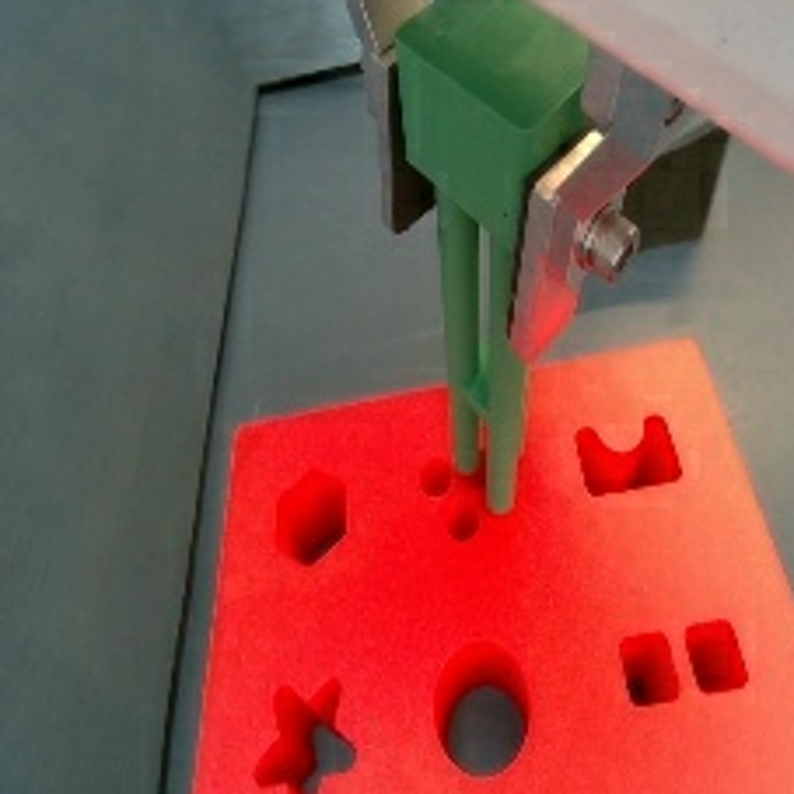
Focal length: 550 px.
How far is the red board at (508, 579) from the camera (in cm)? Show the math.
Actual size ≈ 22.8 cm
Edges: (222, 583), (782, 576)
Apparent size = sqrt((782 - 222)^2 + (583 - 576)^2) = 560 px
Distance from the camera = focal length * actual size / apparent size = 550 * 22.8 / 560 = 22.4 cm
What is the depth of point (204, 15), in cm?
48.5
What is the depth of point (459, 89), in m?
0.11
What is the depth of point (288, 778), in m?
0.22
